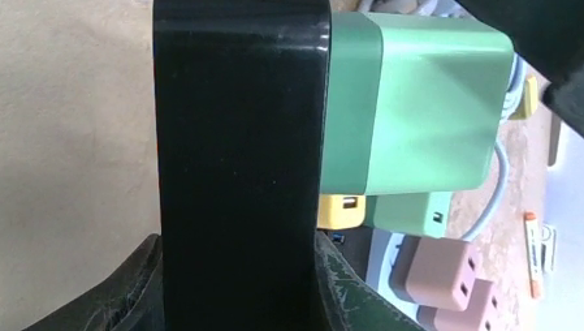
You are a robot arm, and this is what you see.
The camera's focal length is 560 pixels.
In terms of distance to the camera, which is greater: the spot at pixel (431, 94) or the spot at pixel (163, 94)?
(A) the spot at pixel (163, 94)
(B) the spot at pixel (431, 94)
(B)
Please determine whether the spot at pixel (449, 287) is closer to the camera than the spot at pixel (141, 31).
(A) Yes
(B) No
(B)
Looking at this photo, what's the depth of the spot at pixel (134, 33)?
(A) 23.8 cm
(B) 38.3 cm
(A)
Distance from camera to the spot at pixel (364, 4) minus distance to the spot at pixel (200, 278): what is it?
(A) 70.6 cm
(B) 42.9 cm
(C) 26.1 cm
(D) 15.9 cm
(C)
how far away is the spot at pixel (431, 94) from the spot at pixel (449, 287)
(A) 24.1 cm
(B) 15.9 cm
(A)
